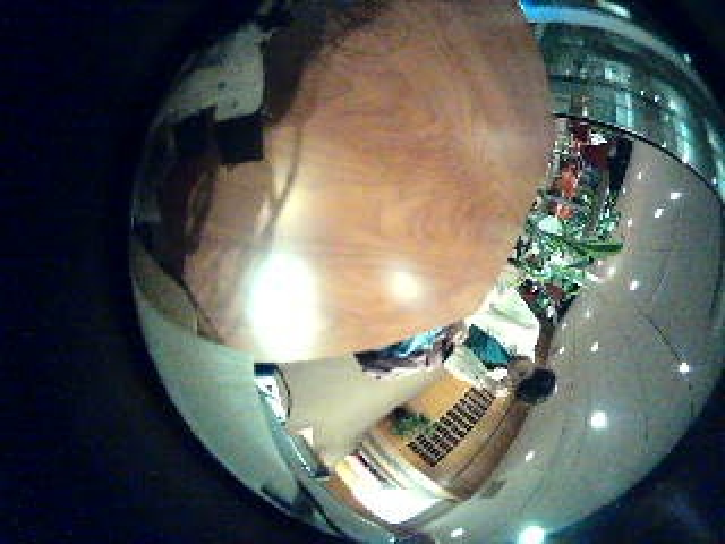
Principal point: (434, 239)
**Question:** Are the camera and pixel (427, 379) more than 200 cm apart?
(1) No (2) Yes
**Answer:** 2

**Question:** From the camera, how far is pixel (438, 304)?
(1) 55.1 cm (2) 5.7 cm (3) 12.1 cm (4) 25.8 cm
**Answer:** 4

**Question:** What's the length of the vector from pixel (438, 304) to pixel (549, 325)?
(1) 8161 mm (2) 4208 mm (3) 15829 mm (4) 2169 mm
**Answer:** 1

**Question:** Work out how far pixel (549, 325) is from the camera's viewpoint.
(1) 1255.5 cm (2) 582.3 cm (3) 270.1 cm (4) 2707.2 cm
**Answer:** 2

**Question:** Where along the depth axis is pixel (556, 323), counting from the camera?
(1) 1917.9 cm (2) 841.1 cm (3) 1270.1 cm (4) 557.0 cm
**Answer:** 4

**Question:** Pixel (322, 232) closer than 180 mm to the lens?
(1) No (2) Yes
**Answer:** 2

